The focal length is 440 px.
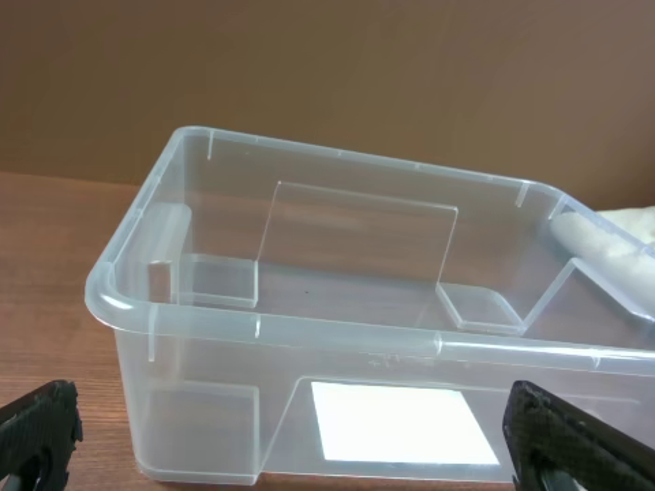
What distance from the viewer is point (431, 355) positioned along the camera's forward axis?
7.83 inches

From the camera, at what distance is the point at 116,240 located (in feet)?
0.66

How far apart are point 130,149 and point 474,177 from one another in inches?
16.29

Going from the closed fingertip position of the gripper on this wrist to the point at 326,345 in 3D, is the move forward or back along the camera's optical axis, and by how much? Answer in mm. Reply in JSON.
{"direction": "forward", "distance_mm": 94}

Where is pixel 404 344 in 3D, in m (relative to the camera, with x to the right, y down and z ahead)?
(0.033, 0.043, 0.197)

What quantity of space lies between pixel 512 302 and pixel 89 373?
416mm

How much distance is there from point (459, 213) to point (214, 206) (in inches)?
9.70

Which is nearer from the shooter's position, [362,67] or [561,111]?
[362,67]

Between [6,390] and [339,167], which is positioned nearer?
[6,390]

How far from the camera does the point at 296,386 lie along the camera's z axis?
0.21m

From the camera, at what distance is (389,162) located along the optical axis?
0.43 m

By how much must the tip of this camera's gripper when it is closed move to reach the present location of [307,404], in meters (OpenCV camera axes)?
(-0.002, 0.046, 0.128)

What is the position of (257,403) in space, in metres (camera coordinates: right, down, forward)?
(-0.035, 0.078, 0.218)

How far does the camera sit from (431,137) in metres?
0.62

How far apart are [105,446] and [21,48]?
0.46 metres

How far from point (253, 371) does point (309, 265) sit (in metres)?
0.27

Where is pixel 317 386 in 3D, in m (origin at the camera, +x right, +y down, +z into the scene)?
(-0.005, 0.069, 0.215)

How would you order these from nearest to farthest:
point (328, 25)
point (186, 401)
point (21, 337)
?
point (186, 401), point (21, 337), point (328, 25)

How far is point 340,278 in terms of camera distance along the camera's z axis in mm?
470

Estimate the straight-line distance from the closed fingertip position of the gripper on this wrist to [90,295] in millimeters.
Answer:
117

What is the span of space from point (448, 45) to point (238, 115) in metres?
0.28

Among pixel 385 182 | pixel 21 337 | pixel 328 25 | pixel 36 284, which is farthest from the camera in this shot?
pixel 328 25

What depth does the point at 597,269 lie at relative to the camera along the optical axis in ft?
1.27

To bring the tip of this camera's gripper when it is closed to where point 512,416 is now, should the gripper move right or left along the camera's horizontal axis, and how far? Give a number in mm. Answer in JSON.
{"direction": "right", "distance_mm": 47}

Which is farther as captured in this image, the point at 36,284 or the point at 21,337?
the point at 36,284

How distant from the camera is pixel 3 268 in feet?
1.21

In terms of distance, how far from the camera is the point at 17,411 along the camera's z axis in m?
0.07
